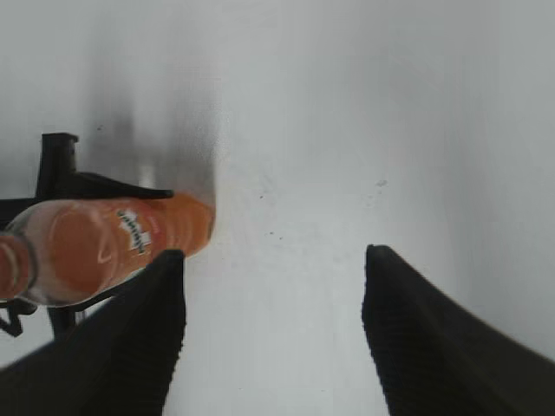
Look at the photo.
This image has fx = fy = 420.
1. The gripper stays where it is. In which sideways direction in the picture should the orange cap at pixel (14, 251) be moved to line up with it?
right
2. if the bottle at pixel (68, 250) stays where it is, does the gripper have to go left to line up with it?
Yes
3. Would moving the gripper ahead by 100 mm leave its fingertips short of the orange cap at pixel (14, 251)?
No
